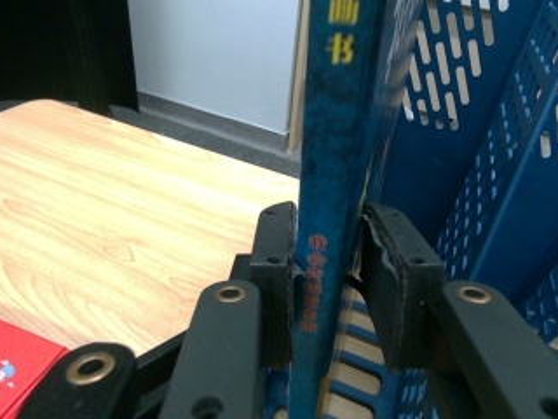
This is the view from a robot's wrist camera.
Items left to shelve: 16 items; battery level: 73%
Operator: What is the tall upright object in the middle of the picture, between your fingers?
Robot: It is a book, seen with its spine facing you.
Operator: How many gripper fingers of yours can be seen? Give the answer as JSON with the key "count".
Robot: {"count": 2}
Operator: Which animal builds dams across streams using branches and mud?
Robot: The beaver
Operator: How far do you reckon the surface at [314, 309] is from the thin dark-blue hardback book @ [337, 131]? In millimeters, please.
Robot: 41
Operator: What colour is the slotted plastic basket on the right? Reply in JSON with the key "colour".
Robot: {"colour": "blue"}
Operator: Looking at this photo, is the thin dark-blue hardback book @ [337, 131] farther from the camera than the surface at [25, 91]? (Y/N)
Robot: N
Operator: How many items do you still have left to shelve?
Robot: I have 16 items left to shelve.
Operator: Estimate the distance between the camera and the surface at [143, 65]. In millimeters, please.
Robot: 1726
